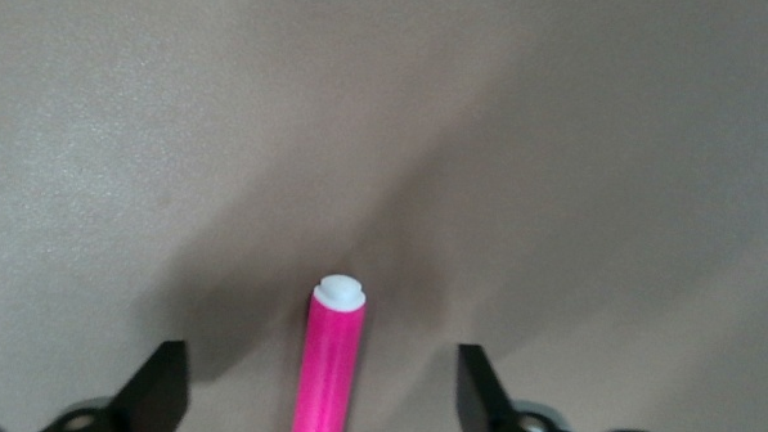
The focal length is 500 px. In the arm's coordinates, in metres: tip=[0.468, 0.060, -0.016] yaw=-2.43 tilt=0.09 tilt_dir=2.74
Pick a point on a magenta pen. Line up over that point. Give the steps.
Magenta pen: at (329, 396)
Going straight down, the gripper lands at: (326, 360)
Gap right in the picture ≈ 0.002 m
Gap up in the picture ≈ -0.003 m
Picture right, in the arm's axes = (cos(yaw), sin(yaw)) = (cos(-2.43), sin(-2.43)) = (-0.757, -0.653)
Picture up, in the arm's axes = (-sin(yaw), cos(yaw)) = (0.653, -0.757)
Move = gap right · picture right + gap up · picture up = 0.002 · (-0.757, -0.653) + (-0.003) · (0.653, -0.757) = (-0.003, 0.001) m
Target = tip + move = (0.468, 0.060) + (-0.003, 0.001) = (0.465, 0.061) m
Distance to move = √((-0.003)² + 0.001²) = 0.003 m
Lined up before moving (within 0.02 m)? 0.003 < 0.02, so yes
